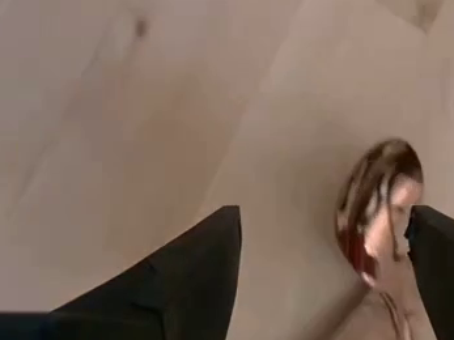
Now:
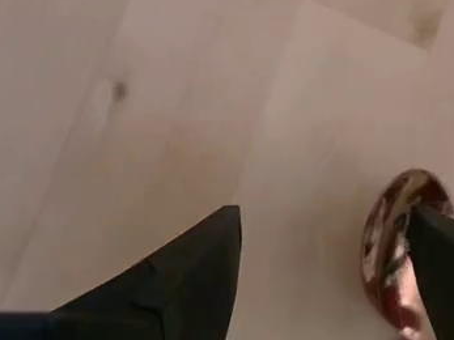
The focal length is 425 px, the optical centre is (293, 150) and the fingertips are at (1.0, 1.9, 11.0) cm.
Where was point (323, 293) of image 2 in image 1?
[300, 234]
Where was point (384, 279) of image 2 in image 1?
[354, 229]
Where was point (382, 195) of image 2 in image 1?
[364, 157]
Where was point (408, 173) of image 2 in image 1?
[390, 141]
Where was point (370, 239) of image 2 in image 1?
[348, 194]
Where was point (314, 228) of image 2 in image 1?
[299, 177]
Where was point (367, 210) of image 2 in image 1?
[349, 167]
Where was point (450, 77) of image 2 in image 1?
[440, 60]
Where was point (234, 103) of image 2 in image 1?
[243, 57]
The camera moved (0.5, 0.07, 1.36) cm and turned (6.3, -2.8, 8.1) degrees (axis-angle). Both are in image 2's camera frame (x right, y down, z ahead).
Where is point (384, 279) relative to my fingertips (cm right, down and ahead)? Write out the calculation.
Match in image 1: (354, 229)
Lens distortion: small
Without the rotation = (354, 229) rotated by (-6.3, 2.8, -8.1) degrees = (392, 268)
Shift in y = 268 − 279 = -11 px
Pixels from centre = 268 − 150 = 118 px
Depth = (focal length × move down − pixels from centre × move ahead) ÷ shift = (425 × 0.07 − 118 × 1.36) ÷ (-11) = (29.75 − 160.48) ÷ (-11) = -130.73 ÷ (-11) = 11.9 cm
Right of the camera = (x − centre x) × depth ÷ focal length = (384 − 293) × 11.9 ÷ 425 = 2.5 cm
Down from the camera = (y − centre y) × depth ÷ focal length = (279 − 150) × 11.9 ÷ 425 = 3.6 cm
Offset = (right, down, depth) − fingertips = (2.5, 3.6, 11.9) − (1.0, 1.9, 11.0) = (1.5, 1.7, 0.9) cm
Would closing now pinch that exact spot? no
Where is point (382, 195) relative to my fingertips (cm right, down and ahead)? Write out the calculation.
Match in image 1: (364, 157)
Lens distortion: small
Without the rotation = (364, 157) rotated by (-6.3, 2.8, -8.1) degrees = (390, 192)
Shift in x = 390 − 382 = 8 px, too small to triangulate
Depth by eye ≈ 12.5 cm
Right of the camera = (x − centre x) × depth ÷ focal length = (382 − 293) × 12.5 ÷ 425 = 2.6 cm
Down from the camera = (y − centre y) × depth ÷ focal length = (195 − 150) × 12.5 ÷ 425 = 1.3 cm
Offset = (right, down, depth) − fingertips = (2.6, 1.3, 12.5) − (1.0, 1.9, 11.0) = (1.6, -0.6, 1.5) cm
Would closing now pinch that exact spot? no
